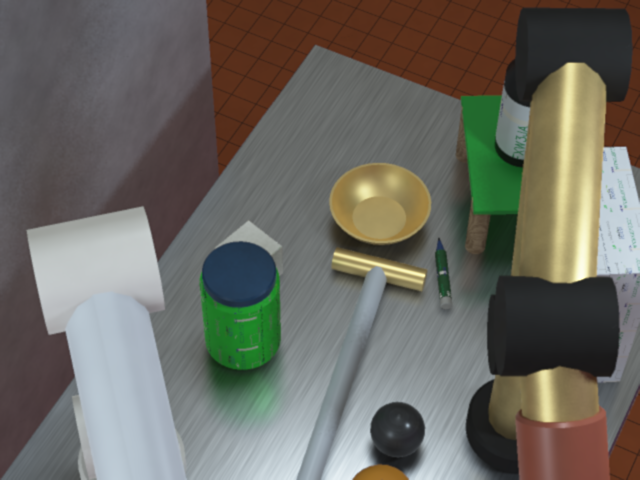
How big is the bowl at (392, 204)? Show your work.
True size ≈ 12.0 cm
Endpoints: (330, 204), (430, 204)
Size in the image = 430 − 330 = 100 px
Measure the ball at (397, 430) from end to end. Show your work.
True size ≈ 5.7 cm
Endpoints: (397, 402), (397, 456)
Size in the image = 456 − 402 = 54 px
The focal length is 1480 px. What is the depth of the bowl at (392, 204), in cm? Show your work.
Distance = focal length × true size / size in the image = 1480 × 12.0 / 100 = 177.6 cm
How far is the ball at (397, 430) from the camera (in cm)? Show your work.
Distance = focal length × true size / size in the image = 1480 × 5.7 / 54 = 156.2 cm
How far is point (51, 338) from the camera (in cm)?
199.9
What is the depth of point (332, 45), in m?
3.099
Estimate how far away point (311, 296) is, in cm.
173.2
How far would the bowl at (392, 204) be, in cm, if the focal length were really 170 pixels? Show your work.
Distance = focal length × true size / size in the image = 170 × 12.0 / 100 = 20.4 cm
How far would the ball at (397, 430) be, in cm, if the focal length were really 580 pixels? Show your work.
Distance = focal length × true size / size in the image = 580 × 5.7 / 54 = 61.2 cm
